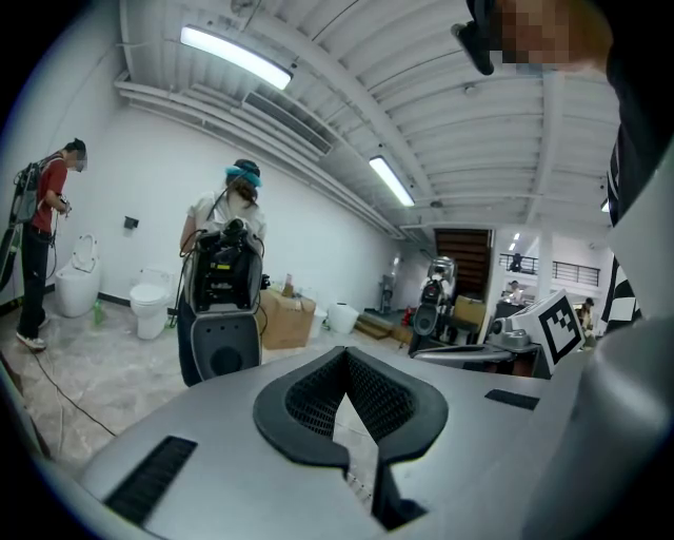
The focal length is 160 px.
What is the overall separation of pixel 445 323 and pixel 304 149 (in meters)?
3.378

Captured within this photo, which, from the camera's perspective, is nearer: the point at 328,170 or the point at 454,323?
the point at 454,323

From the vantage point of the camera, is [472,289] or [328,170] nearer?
[328,170]

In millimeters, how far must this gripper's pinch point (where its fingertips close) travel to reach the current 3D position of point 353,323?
3085

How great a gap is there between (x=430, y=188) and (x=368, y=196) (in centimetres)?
132.5

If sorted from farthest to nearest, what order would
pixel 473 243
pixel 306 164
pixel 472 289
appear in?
pixel 472 289 > pixel 473 243 > pixel 306 164

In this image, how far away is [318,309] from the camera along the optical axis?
263.1 cm

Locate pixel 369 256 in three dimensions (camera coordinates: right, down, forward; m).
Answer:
(0.667, -0.335, 3.968)

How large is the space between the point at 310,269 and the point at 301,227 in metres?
0.762

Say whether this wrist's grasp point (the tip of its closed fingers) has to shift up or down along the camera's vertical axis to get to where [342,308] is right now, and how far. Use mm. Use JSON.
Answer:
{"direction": "down", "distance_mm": 705}

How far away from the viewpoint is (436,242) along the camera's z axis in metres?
3.740

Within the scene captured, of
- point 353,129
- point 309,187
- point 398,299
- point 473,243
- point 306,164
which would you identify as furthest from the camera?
point 398,299

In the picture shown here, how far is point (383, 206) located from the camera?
11.298 feet

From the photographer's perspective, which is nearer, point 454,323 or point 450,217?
point 454,323

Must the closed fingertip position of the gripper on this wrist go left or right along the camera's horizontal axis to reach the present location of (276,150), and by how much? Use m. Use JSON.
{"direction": "left", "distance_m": 0.917}

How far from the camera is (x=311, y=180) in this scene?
2.506 metres

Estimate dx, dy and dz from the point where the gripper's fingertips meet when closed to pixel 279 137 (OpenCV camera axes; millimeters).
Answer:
(-819, -1759, 1512)

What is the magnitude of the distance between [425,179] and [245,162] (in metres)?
2.454

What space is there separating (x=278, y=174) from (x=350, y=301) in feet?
9.675

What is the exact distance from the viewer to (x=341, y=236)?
3251 millimetres

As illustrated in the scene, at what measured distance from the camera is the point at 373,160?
1.714 meters

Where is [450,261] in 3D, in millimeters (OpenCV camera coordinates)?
(2284, -192, 3014)

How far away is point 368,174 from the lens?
2.507 meters

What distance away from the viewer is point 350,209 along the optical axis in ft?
10.458

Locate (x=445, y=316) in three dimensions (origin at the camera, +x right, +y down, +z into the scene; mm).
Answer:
(1680, 763, 2276)

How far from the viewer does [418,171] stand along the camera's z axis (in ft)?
6.385

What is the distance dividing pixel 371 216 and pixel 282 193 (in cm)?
190.7
